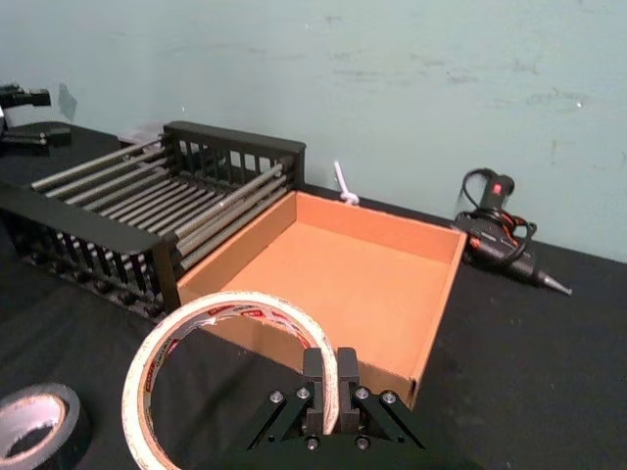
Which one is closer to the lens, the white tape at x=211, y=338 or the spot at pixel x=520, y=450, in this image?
spot at pixel x=520, y=450
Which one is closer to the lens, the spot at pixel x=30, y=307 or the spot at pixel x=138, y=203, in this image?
spot at pixel x=30, y=307
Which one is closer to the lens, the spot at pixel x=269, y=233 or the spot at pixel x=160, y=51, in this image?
spot at pixel x=269, y=233
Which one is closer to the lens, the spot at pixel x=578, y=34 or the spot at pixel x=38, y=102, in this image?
spot at pixel x=578, y=34
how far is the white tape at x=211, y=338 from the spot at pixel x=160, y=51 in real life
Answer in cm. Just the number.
51.2
